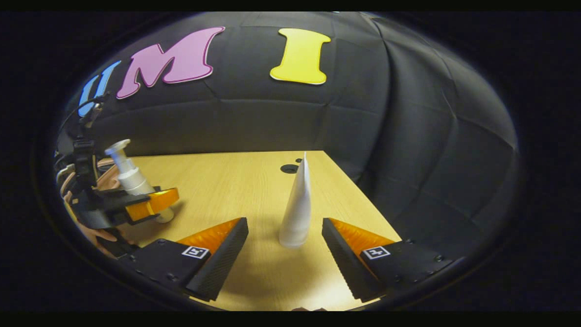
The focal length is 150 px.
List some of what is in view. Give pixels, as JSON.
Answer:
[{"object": "standing tube", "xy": [297, 205]}, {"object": "bottle", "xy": [129, 176]}]

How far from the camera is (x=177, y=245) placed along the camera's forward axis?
0.057 meters

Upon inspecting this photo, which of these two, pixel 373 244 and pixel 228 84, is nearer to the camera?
pixel 373 244

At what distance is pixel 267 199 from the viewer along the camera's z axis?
10.16 inches

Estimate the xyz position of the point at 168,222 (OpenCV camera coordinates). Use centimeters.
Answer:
(-20.3, 10.8, 15.7)

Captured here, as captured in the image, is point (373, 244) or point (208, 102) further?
point (208, 102)

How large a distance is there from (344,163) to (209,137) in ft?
1.744

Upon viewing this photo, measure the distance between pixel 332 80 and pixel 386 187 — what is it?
52.2 cm

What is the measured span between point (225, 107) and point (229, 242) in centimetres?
39.8

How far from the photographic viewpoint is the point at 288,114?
424 mm

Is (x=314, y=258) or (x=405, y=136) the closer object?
(x=314, y=258)

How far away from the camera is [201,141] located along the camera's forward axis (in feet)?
1.359

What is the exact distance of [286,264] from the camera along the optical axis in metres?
0.136

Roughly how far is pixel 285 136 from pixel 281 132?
0.071ft

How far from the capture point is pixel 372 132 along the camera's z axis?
1.718 ft

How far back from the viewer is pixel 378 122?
495mm

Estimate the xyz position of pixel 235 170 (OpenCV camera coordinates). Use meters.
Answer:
(-0.136, 0.017, 0.353)

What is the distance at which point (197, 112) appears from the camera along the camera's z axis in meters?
0.345
